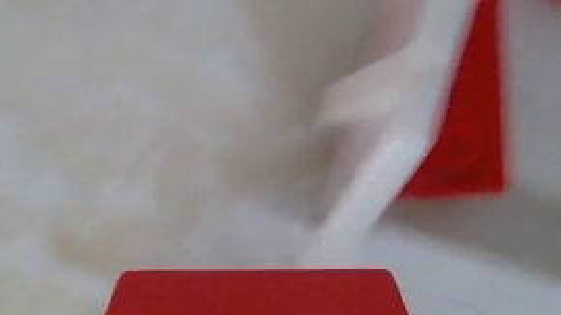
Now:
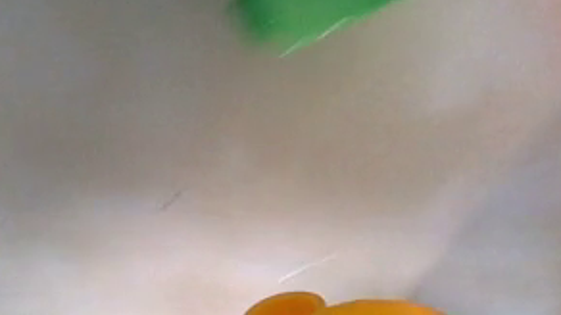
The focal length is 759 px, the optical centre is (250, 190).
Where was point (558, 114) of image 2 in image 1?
out of view
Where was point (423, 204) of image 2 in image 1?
out of view
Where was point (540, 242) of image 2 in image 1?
out of view
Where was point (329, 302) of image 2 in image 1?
out of view
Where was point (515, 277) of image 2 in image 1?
out of view
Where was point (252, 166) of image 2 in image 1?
out of view
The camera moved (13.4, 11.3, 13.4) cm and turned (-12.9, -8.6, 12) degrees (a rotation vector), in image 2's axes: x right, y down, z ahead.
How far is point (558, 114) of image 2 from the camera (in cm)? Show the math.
Match in image 1: out of view, so can't triangulate
Depth by eye ≈ 15.0 cm
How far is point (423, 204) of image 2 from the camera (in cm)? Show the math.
Match in image 1: out of view, so can't triangulate
Depth by eye ≈ 15.1 cm
